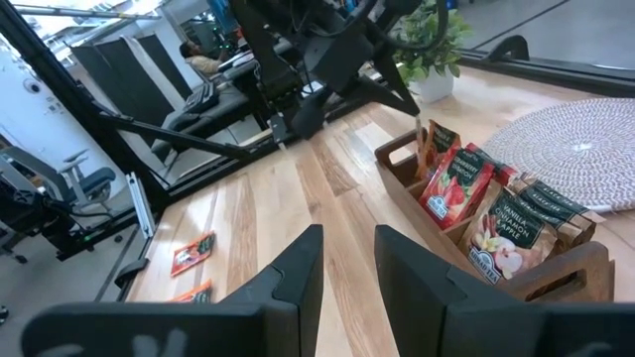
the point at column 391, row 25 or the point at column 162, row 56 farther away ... point at column 162, row 56
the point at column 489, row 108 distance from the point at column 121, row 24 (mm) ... 4867
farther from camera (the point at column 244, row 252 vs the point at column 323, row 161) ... point at column 323, row 161
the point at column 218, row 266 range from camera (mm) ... 461
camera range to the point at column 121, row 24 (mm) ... 4037
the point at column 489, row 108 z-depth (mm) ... 488
